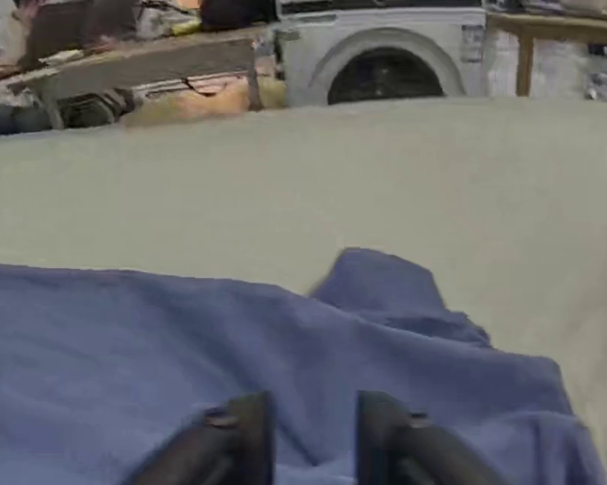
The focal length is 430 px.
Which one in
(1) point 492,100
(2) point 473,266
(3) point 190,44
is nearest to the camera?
(2) point 473,266

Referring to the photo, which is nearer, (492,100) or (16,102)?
(492,100)

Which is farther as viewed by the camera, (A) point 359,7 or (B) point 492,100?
(A) point 359,7

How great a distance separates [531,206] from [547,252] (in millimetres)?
96

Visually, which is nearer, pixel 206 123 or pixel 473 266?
pixel 473 266

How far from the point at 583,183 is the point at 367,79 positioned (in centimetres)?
84.6

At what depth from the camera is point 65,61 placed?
41.52 inches

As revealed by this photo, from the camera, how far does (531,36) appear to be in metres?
1.014

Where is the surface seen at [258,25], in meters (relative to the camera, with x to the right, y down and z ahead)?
(-0.127, -0.592, 1.073)

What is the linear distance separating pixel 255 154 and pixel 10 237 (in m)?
0.389

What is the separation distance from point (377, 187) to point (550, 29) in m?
0.922

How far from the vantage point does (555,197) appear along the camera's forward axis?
45.1 cm

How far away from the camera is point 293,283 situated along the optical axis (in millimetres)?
371

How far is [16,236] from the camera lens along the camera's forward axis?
19.52 inches

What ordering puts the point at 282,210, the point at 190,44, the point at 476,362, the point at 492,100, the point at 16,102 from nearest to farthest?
the point at 476,362 → the point at 282,210 → the point at 492,100 → the point at 190,44 → the point at 16,102

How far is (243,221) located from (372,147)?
26.8cm

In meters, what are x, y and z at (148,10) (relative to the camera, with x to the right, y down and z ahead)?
(-0.516, -0.750, 1.210)

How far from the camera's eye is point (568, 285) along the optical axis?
32.0 centimetres

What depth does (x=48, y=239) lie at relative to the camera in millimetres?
479

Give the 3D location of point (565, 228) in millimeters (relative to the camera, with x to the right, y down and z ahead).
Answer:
(273, -11, 393)

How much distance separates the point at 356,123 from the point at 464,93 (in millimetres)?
575

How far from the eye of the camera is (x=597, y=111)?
0.758 metres

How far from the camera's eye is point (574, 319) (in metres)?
0.287
